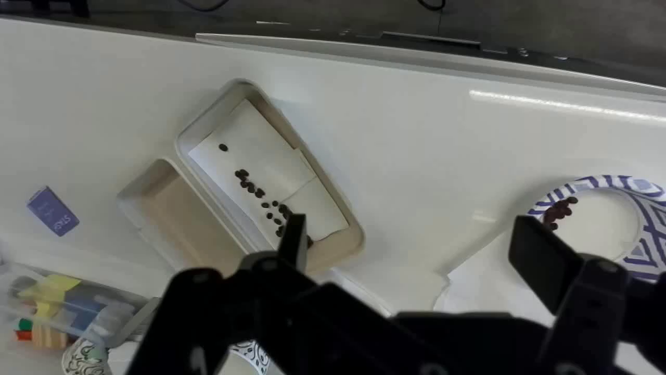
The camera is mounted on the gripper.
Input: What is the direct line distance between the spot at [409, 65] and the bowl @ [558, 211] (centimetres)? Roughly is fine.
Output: 22
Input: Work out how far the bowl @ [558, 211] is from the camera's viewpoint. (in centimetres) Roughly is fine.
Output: 41
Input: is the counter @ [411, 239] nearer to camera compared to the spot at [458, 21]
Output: yes
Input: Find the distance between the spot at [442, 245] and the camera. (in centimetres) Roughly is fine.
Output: 47
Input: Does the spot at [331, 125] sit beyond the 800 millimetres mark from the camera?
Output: no
